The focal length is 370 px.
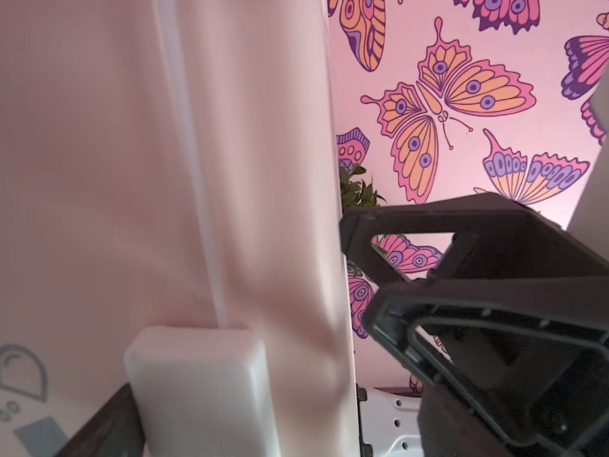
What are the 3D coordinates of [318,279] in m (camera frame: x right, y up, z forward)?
(0.003, -0.011, 0.086)

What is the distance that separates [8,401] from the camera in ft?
0.354

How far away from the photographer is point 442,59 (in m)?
0.556

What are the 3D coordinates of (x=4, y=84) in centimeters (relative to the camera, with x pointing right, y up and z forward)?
(-6.6, 3.0, 7.5)

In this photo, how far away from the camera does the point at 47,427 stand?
110 millimetres

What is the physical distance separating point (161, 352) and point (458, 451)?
0.232 feet

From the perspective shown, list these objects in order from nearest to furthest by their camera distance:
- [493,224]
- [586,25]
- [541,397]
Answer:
[541,397], [493,224], [586,25]

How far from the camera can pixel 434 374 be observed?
0.401 ft

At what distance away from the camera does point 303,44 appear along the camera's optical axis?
6.8 centimetres

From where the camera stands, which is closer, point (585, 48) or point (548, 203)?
point (585, 48)

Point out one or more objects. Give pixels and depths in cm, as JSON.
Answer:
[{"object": "white latch", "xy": [206, 421], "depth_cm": 8.5}]

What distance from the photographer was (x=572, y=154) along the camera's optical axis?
0.586 metres

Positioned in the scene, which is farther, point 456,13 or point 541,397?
point 456,13

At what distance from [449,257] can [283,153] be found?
12.2 centimetres

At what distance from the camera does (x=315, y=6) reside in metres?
0.068

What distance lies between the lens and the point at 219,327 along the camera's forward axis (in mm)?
87

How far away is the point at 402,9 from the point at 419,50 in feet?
0.204

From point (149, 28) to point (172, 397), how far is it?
0.073 metres
